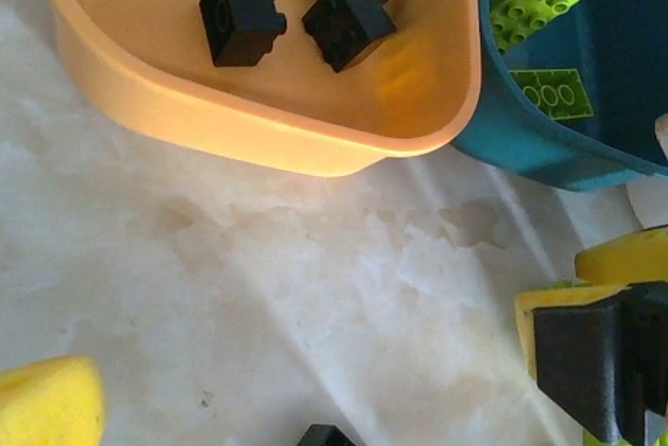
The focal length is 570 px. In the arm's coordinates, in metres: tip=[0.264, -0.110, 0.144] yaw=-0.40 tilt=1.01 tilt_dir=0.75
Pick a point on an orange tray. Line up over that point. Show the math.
Orange tray: pixel (261, 127)
Spot straight below the gripper: (176, 413)
Offset right in the image ~ 0.000 m
Offset up in the image ~ 0.086 m
Image right, in the arm's axes = (cos(yaw), sin(yaw)) = (cos(-0.40), sin(-0.40)) = (0.921, -0.389)
Image up, in the arm's axes = (-sin(yaw), cos(yaw)) = (0.389, 0.921)
Move = offset right * image right + offset up * image up = 0.000 * (0.921, -0.389) + 0.086 * (0.389, 0.921) = (0.033, 0.079) m
Target = tip + move = (0.264, -0.110) + (0.033, 0.079) = (0.297, -0.031) m
Distance to move = sqrt(0.033**2 + 0.079**2) = 0.086 m
Lined up to begin with (within 0.02 m)? 0.086 >= 0.02, so no
